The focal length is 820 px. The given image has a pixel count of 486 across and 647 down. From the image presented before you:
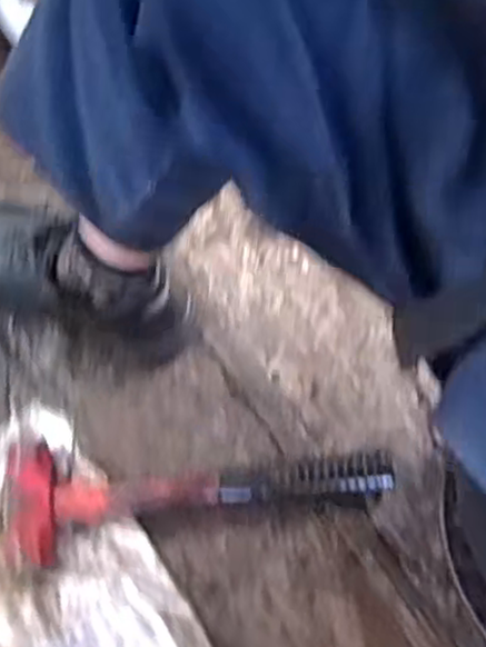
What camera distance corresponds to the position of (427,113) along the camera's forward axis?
0.390 metres

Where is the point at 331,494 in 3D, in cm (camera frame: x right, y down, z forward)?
(7.3, 14.1, 72.2)

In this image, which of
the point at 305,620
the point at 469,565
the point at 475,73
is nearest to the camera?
the point at 475,73

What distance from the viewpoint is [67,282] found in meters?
0.693

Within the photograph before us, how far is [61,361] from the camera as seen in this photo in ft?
2.513

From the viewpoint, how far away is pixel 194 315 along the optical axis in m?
0.772

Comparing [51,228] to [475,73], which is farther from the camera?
[51,228]

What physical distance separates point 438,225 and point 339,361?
0.370 m

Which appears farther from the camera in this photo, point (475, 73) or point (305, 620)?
point (305, 620)

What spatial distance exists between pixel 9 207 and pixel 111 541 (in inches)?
13.09

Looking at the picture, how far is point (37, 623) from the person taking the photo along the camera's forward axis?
2.175 ft

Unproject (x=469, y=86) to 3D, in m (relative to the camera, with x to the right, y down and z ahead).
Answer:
(0.105, -0.111, 0.385)

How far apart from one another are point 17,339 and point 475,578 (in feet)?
1.427

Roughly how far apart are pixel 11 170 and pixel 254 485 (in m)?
0.415

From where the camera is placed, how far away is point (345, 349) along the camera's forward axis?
0.776 metres

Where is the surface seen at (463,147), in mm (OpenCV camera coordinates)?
(103, -84, 390)

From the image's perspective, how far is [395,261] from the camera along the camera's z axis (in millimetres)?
420

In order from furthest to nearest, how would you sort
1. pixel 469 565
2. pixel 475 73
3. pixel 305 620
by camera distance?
1. pixel 305 620
2. pixel 469 565
3. pixel 475 73

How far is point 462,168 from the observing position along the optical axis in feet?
1.292

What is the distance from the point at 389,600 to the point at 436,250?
387mm

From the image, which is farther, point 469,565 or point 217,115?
point 469,565

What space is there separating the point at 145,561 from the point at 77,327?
0.224 metres

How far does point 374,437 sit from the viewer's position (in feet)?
2.441
